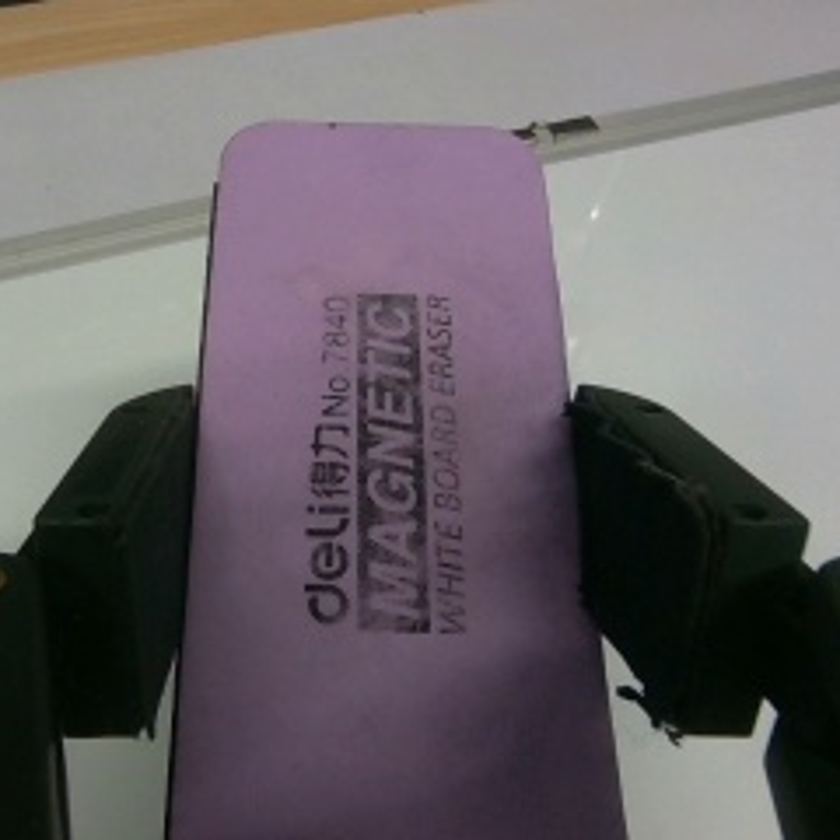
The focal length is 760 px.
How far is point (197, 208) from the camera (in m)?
0.257
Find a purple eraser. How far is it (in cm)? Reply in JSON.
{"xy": [397, 712], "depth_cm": 7.9}
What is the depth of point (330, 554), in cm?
8.5
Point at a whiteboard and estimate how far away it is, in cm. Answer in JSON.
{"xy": [803, 253], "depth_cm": 25.0}
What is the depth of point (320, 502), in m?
0.087
